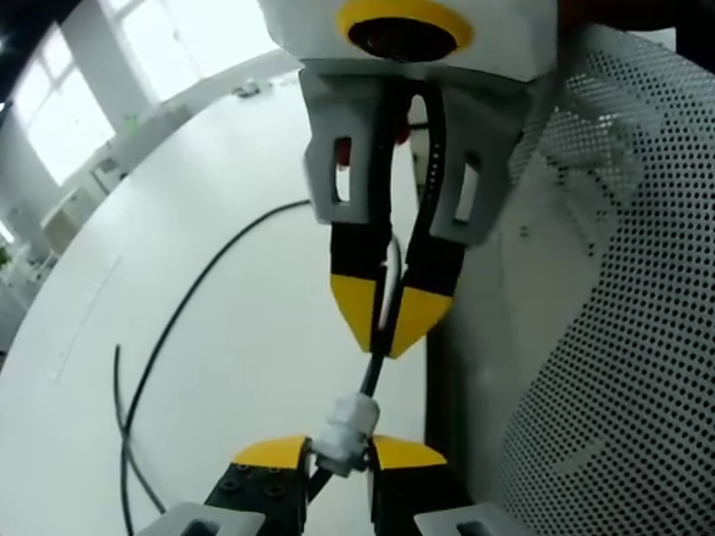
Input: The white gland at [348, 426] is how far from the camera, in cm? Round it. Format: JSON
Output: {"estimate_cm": 10}
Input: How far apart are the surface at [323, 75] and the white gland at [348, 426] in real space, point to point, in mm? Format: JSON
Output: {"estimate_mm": 129}
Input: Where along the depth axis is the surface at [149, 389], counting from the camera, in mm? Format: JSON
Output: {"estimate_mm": 250}
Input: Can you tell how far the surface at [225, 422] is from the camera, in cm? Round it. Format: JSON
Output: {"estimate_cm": 21}
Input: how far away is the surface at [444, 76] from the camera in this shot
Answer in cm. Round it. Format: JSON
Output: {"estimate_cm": 8}
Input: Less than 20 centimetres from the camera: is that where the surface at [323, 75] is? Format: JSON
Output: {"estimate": true}
